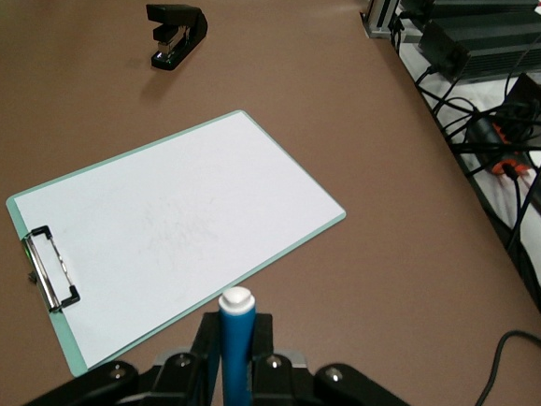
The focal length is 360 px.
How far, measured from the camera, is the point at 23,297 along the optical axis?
1.055 feet

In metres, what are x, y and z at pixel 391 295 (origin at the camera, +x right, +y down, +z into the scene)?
(0.122, 0.092, 0.363)

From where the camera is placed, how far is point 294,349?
1.048 ft

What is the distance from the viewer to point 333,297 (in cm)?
35.4

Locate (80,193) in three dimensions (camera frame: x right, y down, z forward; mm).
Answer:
(-212, -11, 397)

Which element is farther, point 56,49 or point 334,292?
point 56,49

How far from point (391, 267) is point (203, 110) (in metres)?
0.324

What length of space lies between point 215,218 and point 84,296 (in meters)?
0.147

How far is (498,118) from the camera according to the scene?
49.4cm

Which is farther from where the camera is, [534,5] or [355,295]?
[534,5]

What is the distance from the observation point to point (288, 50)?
635mm

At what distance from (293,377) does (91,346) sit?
25.4cm

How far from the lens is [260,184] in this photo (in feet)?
1.421

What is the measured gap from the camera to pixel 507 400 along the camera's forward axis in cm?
31.1

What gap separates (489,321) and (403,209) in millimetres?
146

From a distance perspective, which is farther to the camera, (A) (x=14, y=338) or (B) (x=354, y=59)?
(B) (x=354, y=59)

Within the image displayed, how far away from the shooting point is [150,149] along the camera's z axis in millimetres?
450

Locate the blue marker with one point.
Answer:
(237, 358)
